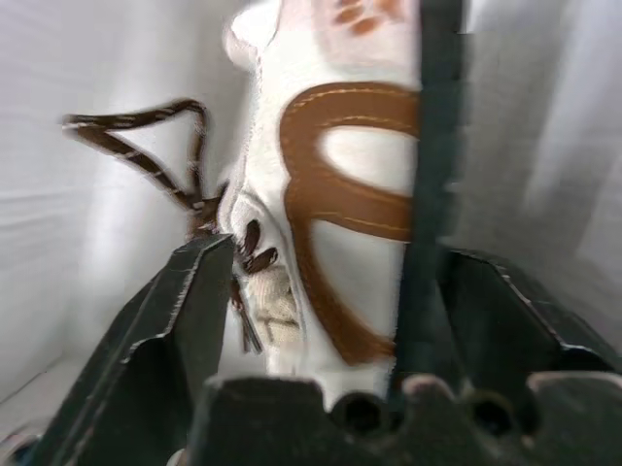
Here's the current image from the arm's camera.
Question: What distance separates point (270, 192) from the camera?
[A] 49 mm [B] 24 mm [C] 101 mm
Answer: C

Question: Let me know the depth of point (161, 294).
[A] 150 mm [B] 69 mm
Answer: B

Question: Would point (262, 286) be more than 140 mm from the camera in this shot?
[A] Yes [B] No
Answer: B

